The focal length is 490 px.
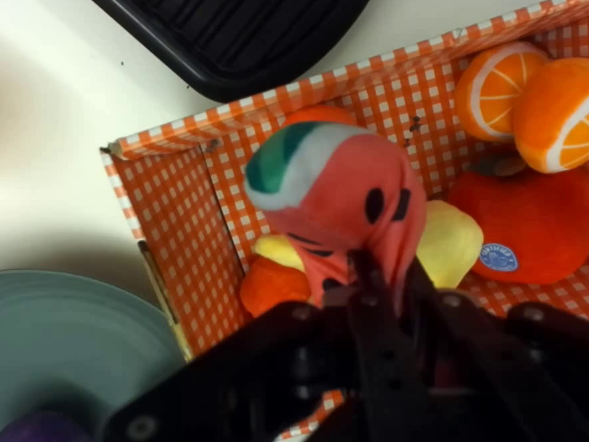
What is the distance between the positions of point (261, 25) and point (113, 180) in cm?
13.8

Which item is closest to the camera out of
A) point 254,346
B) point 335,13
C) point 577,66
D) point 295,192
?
point 254,346

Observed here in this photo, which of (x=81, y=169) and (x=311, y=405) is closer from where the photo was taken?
(x=311, y=405)

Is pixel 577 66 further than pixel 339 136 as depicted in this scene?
Yes

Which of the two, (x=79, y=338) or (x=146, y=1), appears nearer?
(x=146, y=1)

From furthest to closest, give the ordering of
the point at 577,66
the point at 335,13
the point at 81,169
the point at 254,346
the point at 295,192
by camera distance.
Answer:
1. the point at 81,169
2. the point at 335,13
3. the point at 577,66
4. the point at 295,192
5. the point at 254,346

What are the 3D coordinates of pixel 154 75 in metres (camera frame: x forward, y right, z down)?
(0.302, -0.086, -0.090)

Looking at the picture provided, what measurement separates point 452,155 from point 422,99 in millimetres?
42

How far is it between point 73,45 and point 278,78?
0.127 m

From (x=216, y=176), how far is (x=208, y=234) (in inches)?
1.65

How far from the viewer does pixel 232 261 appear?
1.036 ft

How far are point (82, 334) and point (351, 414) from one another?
1.014ft

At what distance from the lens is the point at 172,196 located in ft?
0.862

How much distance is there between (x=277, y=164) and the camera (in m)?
0.138

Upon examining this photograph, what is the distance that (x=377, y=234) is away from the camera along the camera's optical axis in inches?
5.80

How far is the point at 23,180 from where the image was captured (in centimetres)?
31.8

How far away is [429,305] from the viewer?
126 millimetres

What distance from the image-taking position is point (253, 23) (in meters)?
0.293

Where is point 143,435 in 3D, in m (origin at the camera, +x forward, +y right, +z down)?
(0.084, -0.026, 0.037)

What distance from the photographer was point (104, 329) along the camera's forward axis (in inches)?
13.77

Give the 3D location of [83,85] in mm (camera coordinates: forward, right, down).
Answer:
(301, -130, -84)

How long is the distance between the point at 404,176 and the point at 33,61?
256mm

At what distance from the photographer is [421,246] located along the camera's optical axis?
0.818 ft
